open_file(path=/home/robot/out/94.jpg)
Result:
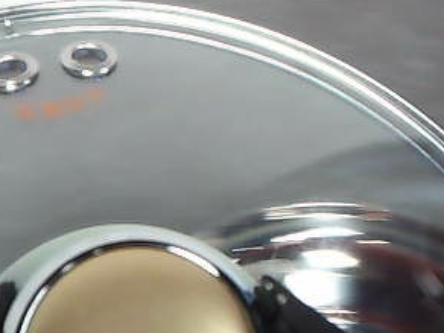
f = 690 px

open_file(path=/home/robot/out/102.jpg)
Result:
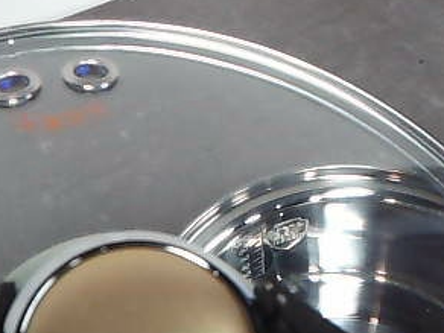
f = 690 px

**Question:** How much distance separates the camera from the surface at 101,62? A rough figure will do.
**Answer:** Approx. 21 cm.

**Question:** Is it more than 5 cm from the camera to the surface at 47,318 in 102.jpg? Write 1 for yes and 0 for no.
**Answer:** 1

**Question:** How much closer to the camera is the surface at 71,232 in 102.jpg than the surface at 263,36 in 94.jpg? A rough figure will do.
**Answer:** 4 cm.

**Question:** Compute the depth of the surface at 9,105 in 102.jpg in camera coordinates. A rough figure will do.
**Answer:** Approx. 20 cm.

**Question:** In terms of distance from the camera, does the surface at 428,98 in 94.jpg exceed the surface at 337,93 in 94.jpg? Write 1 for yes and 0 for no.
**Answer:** 1

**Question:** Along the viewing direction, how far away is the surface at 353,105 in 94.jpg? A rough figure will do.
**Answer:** Approx. 22 cm.

